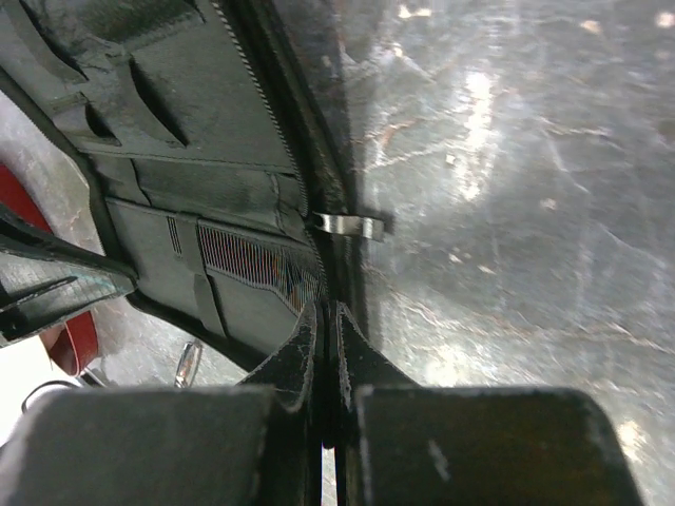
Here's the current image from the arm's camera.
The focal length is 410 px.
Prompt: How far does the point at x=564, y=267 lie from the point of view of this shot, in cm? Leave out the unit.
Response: 11.5

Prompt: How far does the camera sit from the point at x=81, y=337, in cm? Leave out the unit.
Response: 45.3

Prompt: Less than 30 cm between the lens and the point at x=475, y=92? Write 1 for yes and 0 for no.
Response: 1

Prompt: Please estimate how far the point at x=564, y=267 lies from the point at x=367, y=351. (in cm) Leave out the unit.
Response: 6.3

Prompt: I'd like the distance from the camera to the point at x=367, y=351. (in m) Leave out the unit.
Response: 0.098

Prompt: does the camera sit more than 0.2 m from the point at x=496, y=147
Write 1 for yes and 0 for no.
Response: 0

